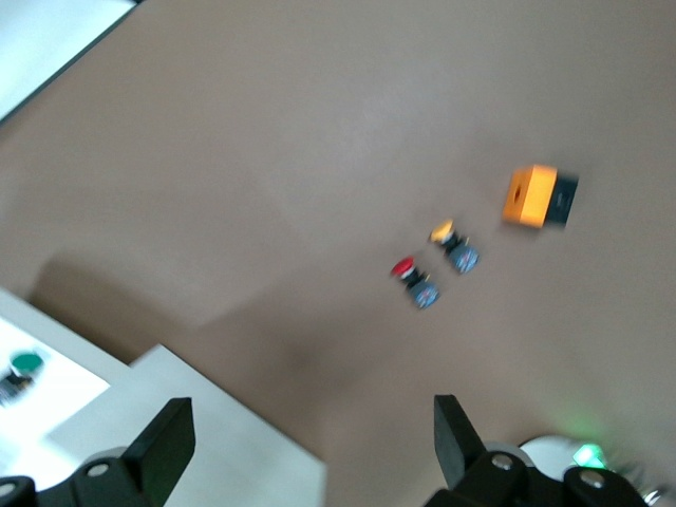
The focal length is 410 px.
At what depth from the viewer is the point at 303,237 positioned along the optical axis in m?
0.65

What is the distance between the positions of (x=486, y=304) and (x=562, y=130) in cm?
29.1

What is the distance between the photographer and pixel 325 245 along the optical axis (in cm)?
65.3

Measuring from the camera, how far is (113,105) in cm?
63.3

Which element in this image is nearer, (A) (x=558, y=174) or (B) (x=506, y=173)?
(A) (x=558, y=174)

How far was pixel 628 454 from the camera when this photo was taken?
26.95 inches

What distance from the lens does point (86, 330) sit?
2.263ft

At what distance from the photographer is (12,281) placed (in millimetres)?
681

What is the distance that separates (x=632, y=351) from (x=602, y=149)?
330 mm

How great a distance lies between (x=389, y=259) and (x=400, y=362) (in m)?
0.17

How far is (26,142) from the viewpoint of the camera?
646mm

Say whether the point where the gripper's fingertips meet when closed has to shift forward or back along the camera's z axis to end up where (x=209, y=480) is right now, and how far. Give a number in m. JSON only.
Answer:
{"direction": "forward", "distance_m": 0.348}

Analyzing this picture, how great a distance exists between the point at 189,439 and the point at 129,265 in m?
0.60

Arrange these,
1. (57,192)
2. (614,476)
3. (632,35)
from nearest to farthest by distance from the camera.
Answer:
(614,476) < (632,35) < (57,192)

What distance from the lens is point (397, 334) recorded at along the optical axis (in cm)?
67.0

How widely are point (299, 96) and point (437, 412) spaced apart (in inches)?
22.50

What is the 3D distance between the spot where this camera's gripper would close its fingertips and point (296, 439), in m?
0.60

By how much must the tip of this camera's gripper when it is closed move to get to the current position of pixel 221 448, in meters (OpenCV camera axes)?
(-0.158, 0.213, 0.409)

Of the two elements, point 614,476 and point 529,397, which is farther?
point 529,397

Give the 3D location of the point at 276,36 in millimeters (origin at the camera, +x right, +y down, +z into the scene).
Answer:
(-97, -329, 610)

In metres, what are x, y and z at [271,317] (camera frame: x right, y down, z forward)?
(-0.113, 0.103, 0.674)

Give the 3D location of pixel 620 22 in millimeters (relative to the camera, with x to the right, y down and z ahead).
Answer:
(407, -338, 589)

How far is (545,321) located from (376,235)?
1.013 feet

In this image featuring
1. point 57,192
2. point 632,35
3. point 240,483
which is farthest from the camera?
point 57,192

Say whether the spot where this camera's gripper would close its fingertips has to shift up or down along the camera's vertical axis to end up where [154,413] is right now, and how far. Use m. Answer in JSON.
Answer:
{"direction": "down", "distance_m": 0.151}

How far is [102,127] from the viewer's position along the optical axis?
0.64 metres

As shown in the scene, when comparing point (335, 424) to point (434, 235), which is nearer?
point (434, 235)
